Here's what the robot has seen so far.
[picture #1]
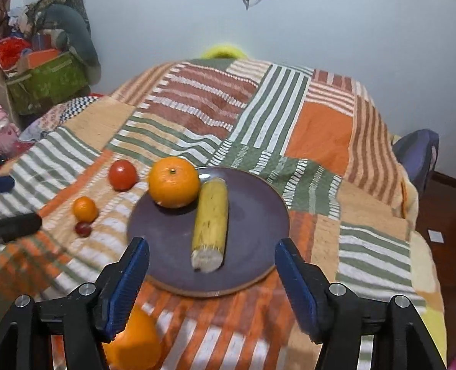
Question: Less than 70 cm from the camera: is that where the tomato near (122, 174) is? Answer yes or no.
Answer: Yes.

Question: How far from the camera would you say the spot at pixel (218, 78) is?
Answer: 48.4 cm.

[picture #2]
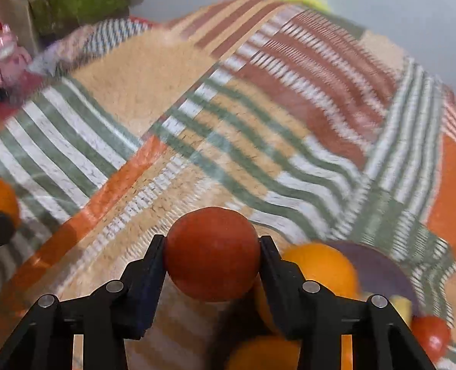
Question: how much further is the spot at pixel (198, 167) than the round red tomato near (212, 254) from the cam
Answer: 12.4 cm.

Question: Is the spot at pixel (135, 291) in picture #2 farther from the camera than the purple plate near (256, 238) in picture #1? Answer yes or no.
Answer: No.

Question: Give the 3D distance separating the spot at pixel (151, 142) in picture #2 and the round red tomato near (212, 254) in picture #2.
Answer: 16.1 cm.

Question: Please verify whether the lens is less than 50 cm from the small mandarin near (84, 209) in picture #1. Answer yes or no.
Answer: Yes.

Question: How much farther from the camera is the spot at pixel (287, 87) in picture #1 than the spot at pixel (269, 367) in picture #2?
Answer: 39.6 cm.

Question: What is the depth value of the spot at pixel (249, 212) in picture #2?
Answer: 19.6 cm.

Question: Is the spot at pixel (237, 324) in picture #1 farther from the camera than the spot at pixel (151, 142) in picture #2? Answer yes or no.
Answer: No.

